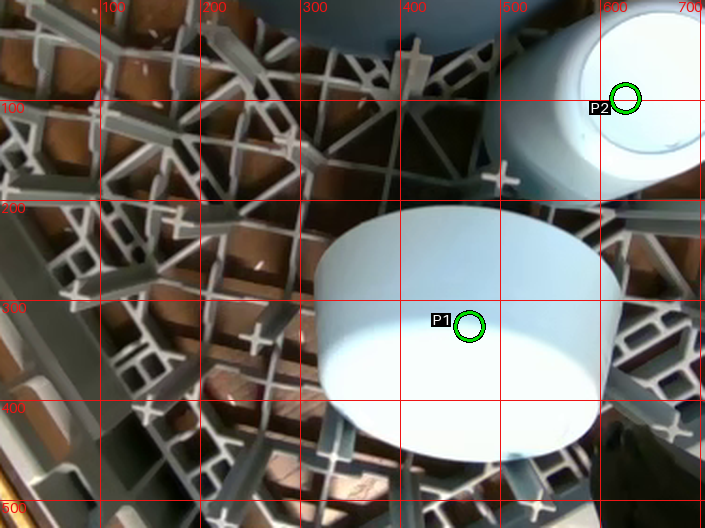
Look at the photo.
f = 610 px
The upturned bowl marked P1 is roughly 102 mm across.
